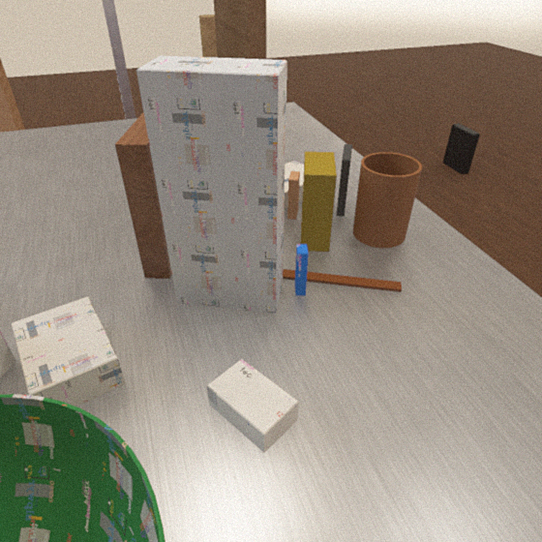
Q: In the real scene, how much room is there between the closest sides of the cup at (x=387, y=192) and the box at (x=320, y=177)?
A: Approximately 2.9cm
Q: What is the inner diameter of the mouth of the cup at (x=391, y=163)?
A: Approximately 5.8cm
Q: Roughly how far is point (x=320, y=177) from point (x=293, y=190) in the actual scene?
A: Approximately 8.9cm
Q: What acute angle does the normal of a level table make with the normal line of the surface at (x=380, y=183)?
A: Approximately 90 deg
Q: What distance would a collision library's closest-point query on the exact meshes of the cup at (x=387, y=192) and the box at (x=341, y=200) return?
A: Approximately 2.2cm
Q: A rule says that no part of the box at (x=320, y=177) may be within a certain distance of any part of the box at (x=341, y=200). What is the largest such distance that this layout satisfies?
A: Approximately 2.5cm
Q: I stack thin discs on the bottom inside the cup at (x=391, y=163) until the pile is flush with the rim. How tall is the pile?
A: Approximately 8.6cm
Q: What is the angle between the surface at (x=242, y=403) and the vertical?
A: Approximately 90 deg
